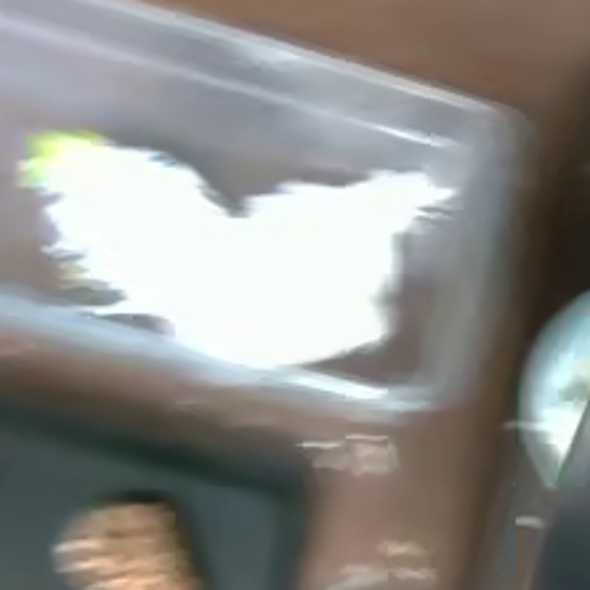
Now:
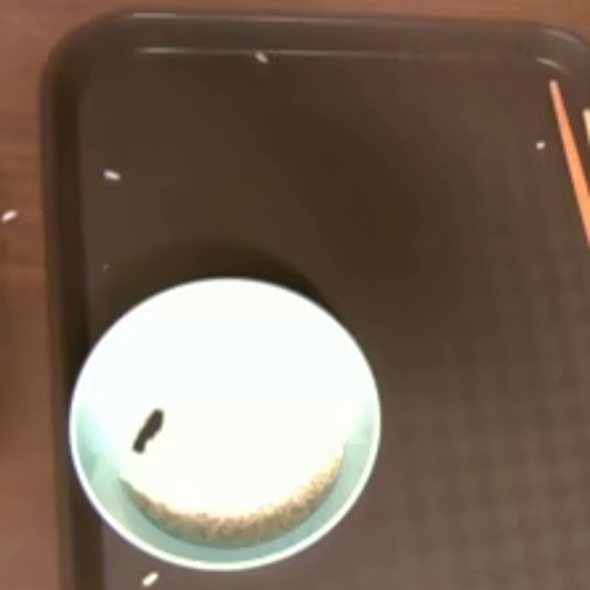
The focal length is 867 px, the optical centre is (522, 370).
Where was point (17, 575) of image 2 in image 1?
[434, 475]
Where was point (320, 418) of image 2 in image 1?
out of view
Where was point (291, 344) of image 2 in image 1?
out of view
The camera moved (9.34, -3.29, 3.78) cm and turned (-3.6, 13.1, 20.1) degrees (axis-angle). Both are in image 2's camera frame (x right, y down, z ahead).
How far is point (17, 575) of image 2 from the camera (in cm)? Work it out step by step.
Match in image 1: (434, 475)
Lens distortion: too large to triangulate
Depth by eye ≈ 35.6 cm
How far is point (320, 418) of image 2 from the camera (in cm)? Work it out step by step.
Match in image 1: out of view, so can't triangulate
Depth by eye ≈ 38.8 cm
